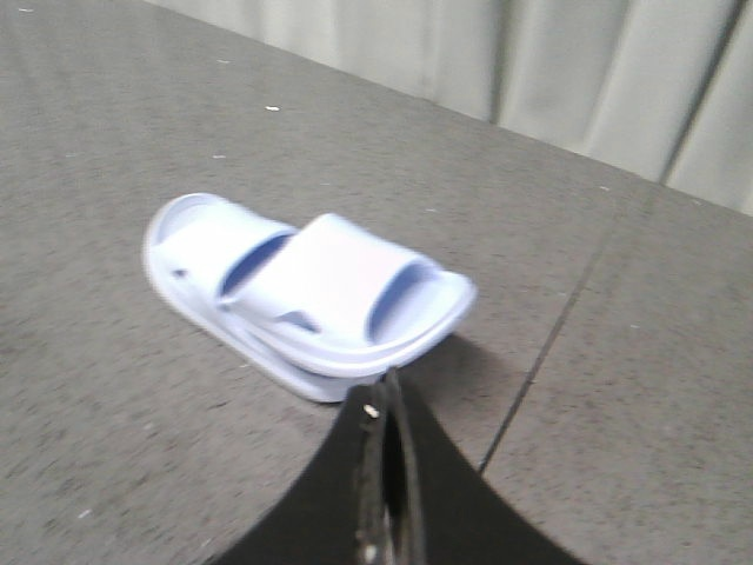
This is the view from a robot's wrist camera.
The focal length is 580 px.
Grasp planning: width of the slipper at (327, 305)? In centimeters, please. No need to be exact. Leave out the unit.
12
